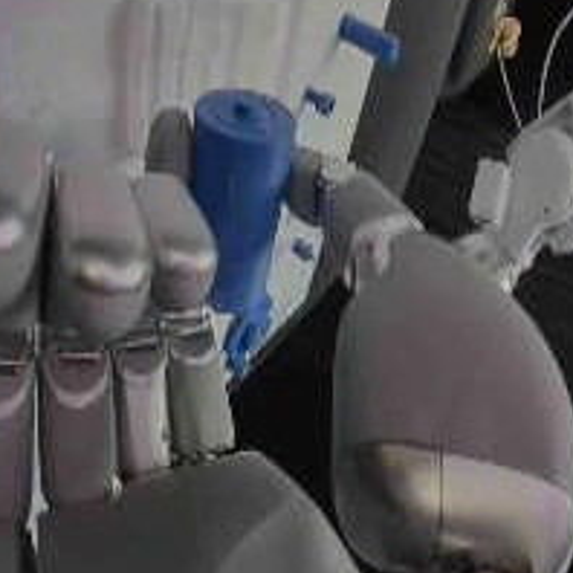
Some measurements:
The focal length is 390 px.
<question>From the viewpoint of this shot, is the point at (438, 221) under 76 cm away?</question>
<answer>no</answer>
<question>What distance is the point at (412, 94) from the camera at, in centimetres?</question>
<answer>50.7</answer>
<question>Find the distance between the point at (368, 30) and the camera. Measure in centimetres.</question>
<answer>22.9</answer>
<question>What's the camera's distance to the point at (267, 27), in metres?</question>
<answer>0.186</answer>
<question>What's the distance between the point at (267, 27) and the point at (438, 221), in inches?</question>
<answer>63.7</answer>
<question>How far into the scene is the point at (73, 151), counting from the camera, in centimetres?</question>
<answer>13.2</answer>
